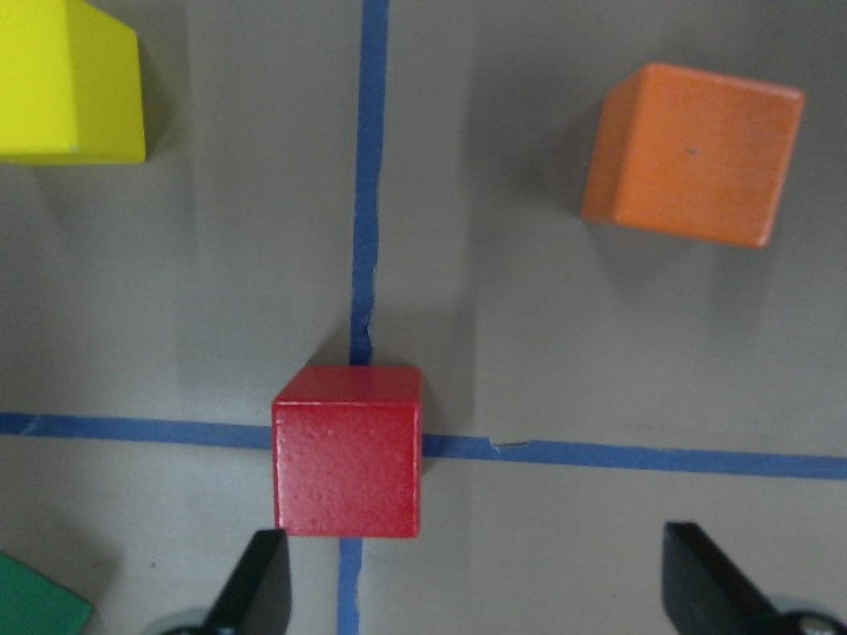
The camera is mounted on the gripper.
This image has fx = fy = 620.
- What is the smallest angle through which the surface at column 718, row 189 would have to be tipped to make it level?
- 0 degrees
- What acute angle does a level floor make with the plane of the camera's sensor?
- 10 degrees
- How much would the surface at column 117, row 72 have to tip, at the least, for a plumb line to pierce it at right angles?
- 90 degrees
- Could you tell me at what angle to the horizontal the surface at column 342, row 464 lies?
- 3 degrees
